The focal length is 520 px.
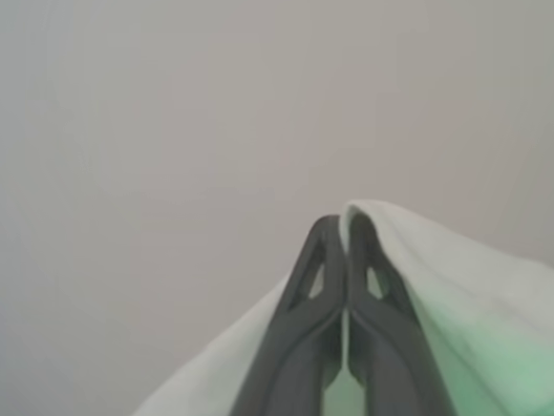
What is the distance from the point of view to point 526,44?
1.067 feet

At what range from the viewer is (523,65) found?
0.330 m

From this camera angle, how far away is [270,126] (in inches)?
15.71

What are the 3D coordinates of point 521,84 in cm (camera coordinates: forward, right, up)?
(33.4, 16.8, 8.4)

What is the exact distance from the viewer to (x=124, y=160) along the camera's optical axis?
17.65 inches

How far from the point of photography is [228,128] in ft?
1.347

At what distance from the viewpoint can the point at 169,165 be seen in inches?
17.24

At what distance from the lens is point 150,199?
1.489ft

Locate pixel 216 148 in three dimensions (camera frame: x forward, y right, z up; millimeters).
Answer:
(419, -47, 48)

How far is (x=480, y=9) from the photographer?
1.073ft

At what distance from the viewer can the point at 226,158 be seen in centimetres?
41.9

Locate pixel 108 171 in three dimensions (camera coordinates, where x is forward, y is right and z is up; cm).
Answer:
(45.8, -14.1, 3.2)
